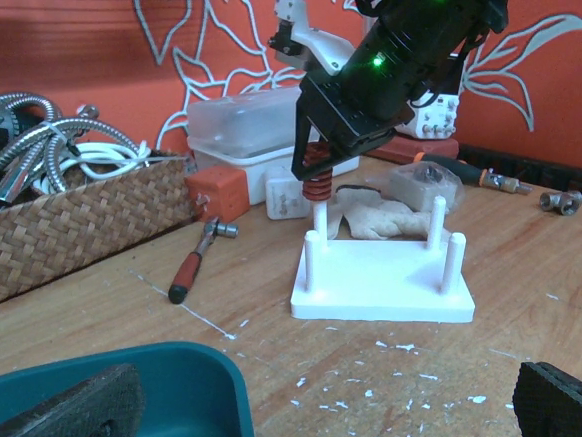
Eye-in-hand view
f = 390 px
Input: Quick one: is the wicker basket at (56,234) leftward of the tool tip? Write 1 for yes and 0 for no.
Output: 1
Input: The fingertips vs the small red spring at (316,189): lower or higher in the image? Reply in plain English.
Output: In the image, the fingertips appear lower than the small red spring at (316,189).
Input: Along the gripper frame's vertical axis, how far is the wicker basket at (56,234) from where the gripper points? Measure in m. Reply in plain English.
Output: The up/down offset of the wicker basket at (56,234) from the tool axis, in the tool frame, is 0.085 m down.
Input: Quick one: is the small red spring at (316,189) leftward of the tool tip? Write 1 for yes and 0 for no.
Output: 1
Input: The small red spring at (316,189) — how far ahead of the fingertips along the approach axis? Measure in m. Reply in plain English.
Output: Only counting the approach direction, the small red spring at (316,189) is forward of the fingertip plane by 0.297 m.
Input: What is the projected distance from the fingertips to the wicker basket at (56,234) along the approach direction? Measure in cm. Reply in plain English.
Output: To be level with the wicker basket at (56,234), the gripper must still advance 27.6 cm.
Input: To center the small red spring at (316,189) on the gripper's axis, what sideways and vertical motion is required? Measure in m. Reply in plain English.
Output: To center the small red spring at (316,189) on the tool axis, the gripper moves 0.012 m left and 0.045 m down.
